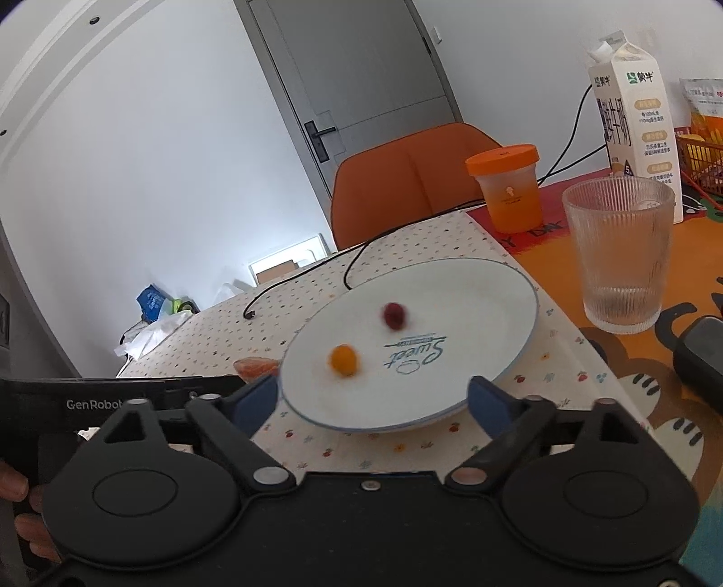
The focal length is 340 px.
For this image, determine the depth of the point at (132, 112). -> 56.2 inches
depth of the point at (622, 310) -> 7.5 inches
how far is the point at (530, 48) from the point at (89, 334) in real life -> 127.1 inches
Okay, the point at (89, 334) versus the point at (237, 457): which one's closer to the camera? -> the point at (237, 457)
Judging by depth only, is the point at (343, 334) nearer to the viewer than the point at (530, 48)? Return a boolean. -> true
